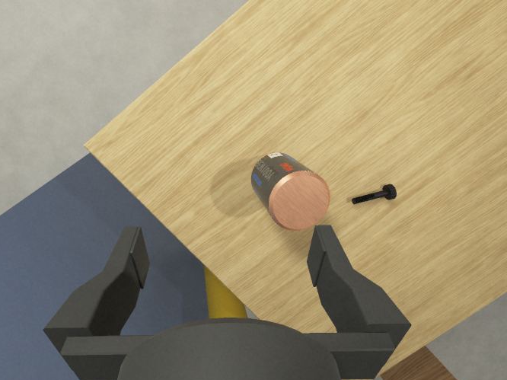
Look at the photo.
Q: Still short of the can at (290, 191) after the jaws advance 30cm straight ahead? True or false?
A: False
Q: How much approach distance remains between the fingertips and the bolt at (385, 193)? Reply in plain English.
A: It's 27.7cm.
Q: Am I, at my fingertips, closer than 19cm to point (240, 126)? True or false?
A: False
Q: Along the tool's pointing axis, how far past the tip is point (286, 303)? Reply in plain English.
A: 21.4cm or so.
